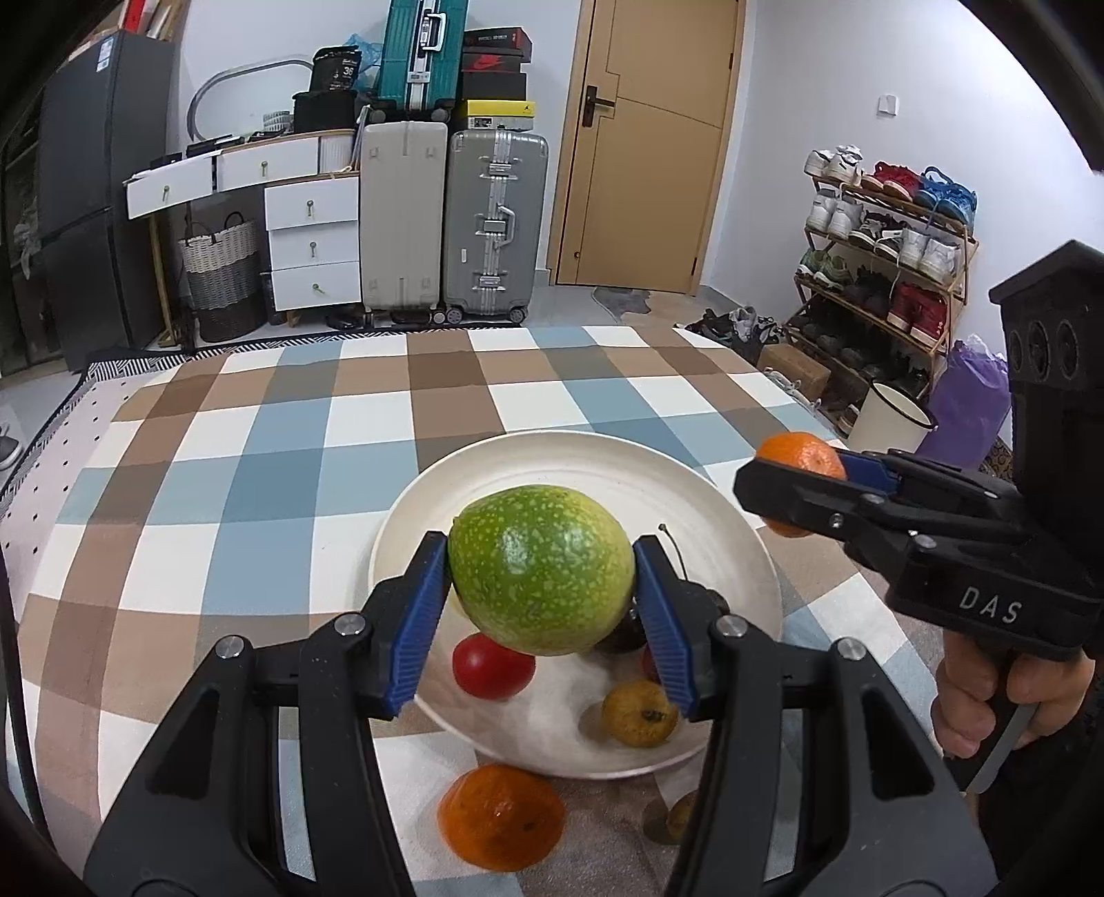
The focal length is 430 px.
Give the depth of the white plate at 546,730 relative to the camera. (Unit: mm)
Maybe 140 millimeters.

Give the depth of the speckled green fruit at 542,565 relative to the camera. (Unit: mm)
Maybe 96 millimeters.

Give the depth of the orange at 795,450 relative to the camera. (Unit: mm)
Maybe 134 millimeters.

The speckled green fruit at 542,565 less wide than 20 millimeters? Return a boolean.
False

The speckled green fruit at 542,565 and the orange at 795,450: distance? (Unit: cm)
Looks like 10.2 centimeters.

